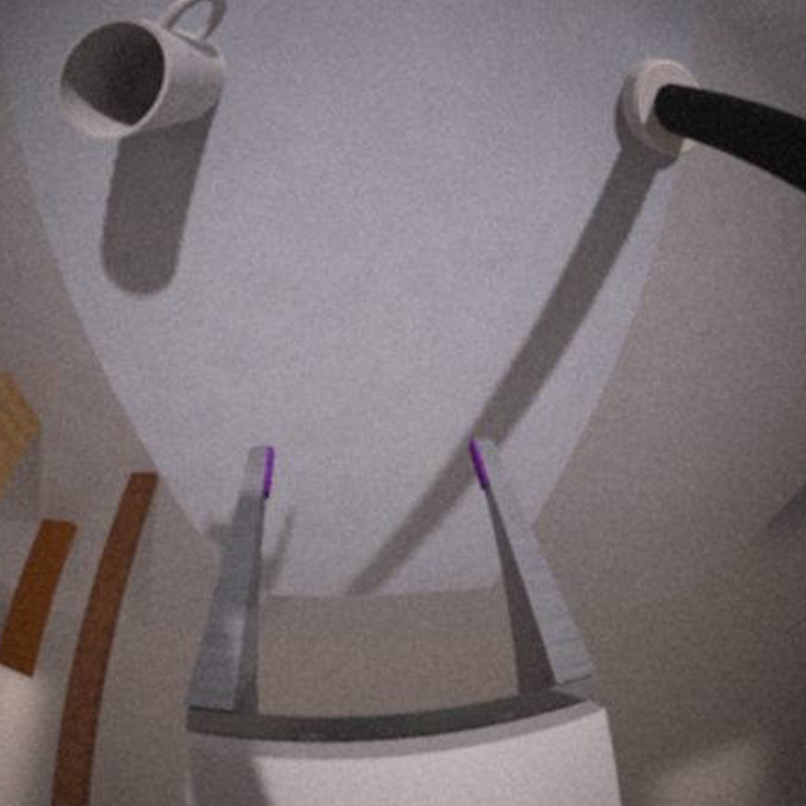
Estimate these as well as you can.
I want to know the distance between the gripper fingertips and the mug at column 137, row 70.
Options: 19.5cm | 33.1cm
33.1cm
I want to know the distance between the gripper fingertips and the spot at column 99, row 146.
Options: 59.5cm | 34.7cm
34.7cm
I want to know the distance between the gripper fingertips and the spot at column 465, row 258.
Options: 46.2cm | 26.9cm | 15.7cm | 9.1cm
26.9cm
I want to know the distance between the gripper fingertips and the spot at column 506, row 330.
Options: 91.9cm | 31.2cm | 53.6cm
31.2cm
